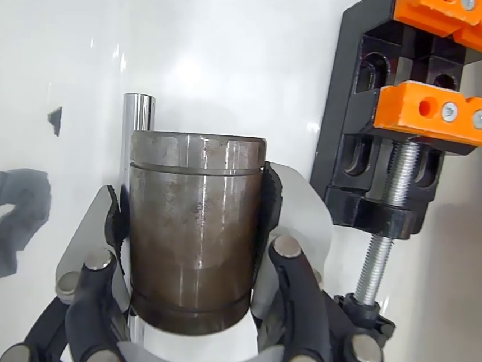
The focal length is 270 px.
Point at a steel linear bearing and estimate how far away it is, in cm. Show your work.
Pixel: (192, 229)
Edges: (195, 335), (208, 134)
Apparent size = sqrt((208 - 195)**2 + (335 - 134)**2) = 201 px
True size ~ 6.8 cm
Distance = focal length * true size / apparent size = 270 * 6.8 / 201 = 9.1 cm
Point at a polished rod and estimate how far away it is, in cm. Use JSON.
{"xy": [139, 122], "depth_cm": 12.2}
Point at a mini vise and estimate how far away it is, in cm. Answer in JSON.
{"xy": [417, 127], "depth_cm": 9.4}
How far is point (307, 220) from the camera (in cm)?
9.3
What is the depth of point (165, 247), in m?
0.093
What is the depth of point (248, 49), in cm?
12.9
